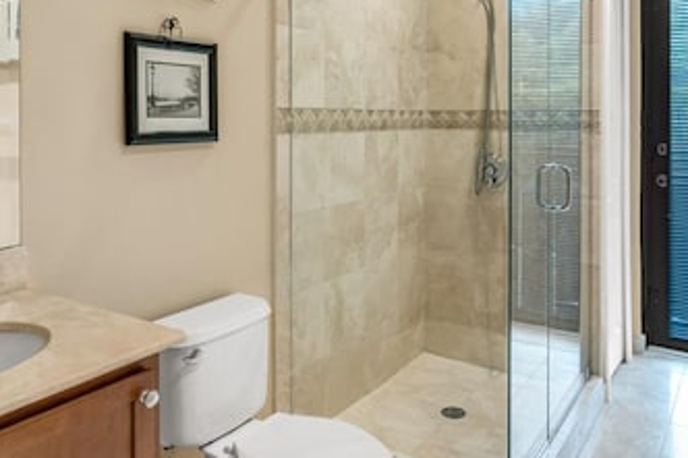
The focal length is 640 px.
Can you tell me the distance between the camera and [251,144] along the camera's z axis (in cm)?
220

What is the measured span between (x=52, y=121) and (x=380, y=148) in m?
1.45

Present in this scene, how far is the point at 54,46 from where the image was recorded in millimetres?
1592

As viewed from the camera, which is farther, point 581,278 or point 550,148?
point 581,278

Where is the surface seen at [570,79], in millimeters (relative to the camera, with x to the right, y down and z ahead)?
(984, -648, 2691)

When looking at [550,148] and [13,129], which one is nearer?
[13,129]

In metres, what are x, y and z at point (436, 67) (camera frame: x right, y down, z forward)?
(0.39, -0.69, 2.64)

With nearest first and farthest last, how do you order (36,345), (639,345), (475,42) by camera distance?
1. (36,345)
2. (475,42)
3. (639,345)

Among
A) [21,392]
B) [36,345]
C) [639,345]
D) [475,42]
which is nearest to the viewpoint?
[21,392]

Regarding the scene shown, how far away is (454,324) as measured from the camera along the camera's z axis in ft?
9.27

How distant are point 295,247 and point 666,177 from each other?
2.19 m

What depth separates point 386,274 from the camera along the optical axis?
290cm

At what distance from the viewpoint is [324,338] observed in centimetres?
262

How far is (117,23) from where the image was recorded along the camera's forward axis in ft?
5.66

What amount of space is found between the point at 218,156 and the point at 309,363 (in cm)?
93

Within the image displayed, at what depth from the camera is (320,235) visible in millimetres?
2540

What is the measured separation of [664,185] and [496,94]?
5.34ft

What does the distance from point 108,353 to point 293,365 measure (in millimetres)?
1293

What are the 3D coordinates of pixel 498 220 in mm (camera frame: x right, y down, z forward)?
(581, -37, 2401)

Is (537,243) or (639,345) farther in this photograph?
(639,345)

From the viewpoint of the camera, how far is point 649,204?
347cm

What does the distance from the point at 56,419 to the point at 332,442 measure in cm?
84

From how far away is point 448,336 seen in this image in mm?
2890
